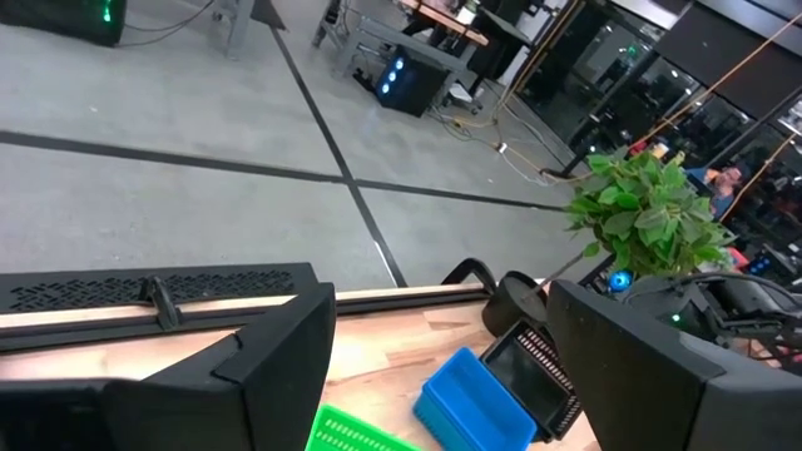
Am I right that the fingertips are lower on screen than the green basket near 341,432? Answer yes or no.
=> No.
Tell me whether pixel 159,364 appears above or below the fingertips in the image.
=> Below.
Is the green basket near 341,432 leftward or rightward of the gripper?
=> Left.
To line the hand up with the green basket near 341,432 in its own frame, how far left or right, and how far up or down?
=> 0.083 metres to the left and 0.317 metres down.
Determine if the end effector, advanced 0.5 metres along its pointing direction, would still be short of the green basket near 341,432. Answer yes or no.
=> No.
